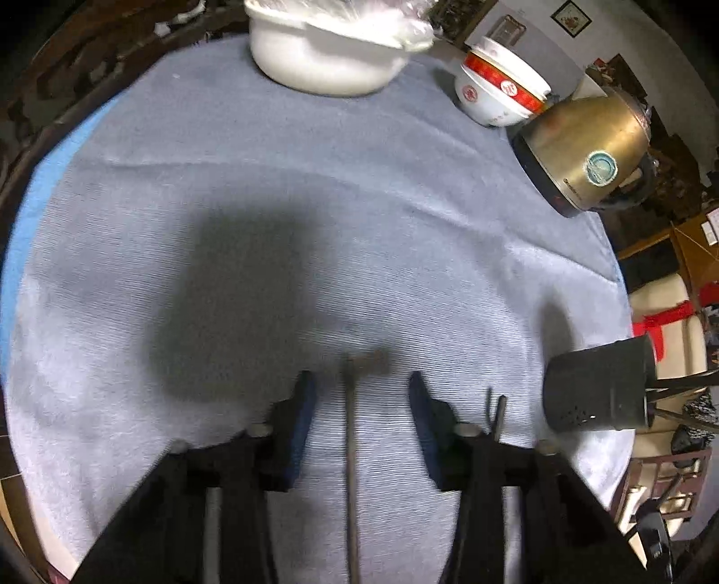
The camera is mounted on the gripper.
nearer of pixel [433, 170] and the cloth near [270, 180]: the cloth near [270, 180]
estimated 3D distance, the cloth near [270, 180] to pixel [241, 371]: 0.121 m
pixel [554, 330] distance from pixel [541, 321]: 0.027 m
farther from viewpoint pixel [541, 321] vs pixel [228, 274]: pixel [541, 321]
